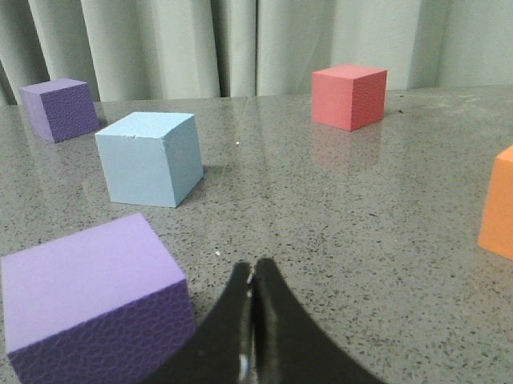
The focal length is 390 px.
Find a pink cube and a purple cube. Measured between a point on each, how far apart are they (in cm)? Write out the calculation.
Pink cube: at (348, 92), depth ≈ 43.4 cm
Purple cube: at (59, 107), depth ≈ 46.6 cm
Gap across the image ≈ 33.1 cm
Depth gap = 46.6 - 43.4 = 3.2 cm
Total distance = √(gap across the image² + depth gap²) = √(33.1² + 3.2²) = 33.3 cm
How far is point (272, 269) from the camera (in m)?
0.108
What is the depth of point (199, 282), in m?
0.238
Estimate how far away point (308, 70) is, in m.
0.630
